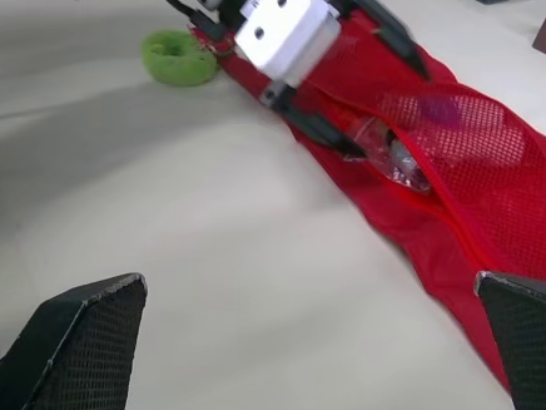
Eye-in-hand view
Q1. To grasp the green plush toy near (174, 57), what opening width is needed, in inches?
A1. 2.4 in

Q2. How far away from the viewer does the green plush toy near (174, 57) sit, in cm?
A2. 38.9 cm

